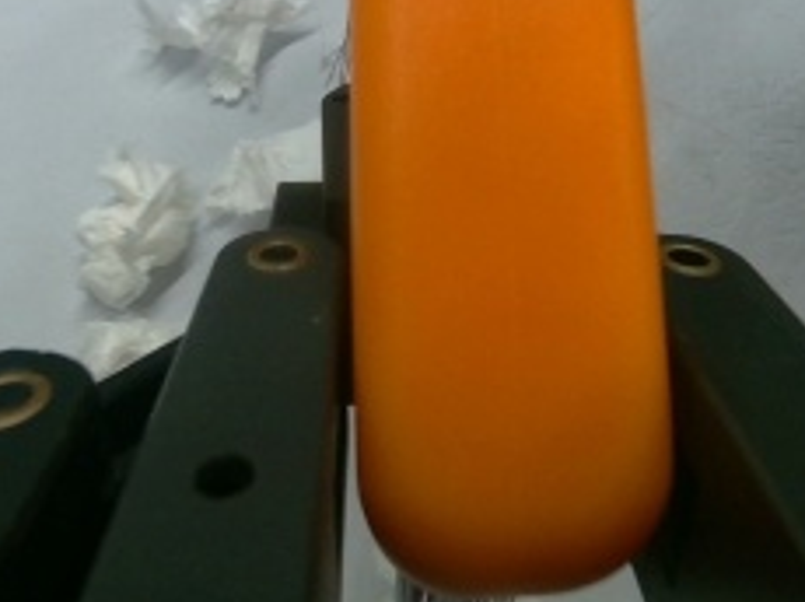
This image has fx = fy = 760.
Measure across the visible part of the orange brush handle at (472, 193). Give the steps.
Real size ≈ 2.9 cm
Edges: (356, 198), (649, 187)
Apparent size = √((649 - 356)² + (198 - 187)²) = 293 px
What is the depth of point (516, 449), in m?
0.07
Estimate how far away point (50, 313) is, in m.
0.19
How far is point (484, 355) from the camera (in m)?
0.07
